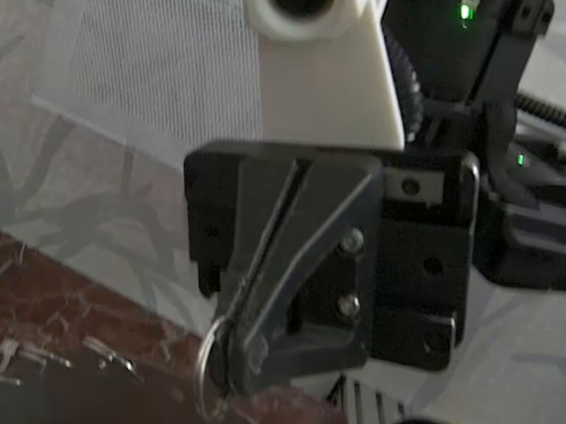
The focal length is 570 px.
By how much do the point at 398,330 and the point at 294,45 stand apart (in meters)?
0.098

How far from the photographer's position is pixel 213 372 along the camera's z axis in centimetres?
14.8

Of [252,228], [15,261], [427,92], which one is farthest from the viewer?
[15,261]

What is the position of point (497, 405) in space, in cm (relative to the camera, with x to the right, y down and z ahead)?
(25.3, 22.5, 81.5)

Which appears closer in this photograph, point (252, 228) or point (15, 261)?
point (252, 228)

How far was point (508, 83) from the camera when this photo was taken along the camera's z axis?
0.954ft

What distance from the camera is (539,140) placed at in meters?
0.358

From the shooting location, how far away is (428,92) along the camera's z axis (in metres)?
0.273

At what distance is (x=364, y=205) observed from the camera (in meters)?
0.193

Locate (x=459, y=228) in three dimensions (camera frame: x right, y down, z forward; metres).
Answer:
(0.055, 0.005, 0.212)

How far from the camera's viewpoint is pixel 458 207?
211mm

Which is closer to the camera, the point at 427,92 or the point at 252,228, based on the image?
the point at 252,228

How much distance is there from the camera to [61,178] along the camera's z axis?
2.440 ft

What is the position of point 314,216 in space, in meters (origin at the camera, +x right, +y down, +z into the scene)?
(0.007, 0.001, 0.181)

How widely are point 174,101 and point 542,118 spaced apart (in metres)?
0.413

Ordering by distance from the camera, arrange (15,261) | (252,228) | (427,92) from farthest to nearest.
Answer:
(15,261) → (427,92) → (252,228)

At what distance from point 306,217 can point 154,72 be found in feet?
1.784

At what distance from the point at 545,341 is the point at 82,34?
0.650 m

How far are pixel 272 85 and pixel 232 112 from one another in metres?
0.478

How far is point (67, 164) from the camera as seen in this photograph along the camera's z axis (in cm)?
73.8

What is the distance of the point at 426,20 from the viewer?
26.2 centimetres

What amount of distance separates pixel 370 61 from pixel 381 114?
0.021 meters
